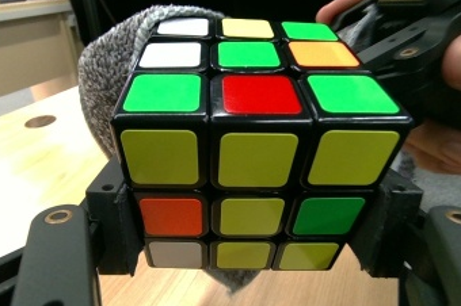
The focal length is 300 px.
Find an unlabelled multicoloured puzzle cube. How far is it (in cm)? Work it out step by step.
Pixel: (261, 127)
Edges: (115, 141), (398, 147)
Span in pixels = sqrt((398 - 115)^2 + (147 - 141)^2) = 283 px
True span ≈ 6.3 cm
Depth = focal length * true span / span in pixels = 300 * 6.3 / 283 = 6.7 cm
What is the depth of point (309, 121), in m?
0.06
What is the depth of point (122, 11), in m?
1.38
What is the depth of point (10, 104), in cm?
154.7
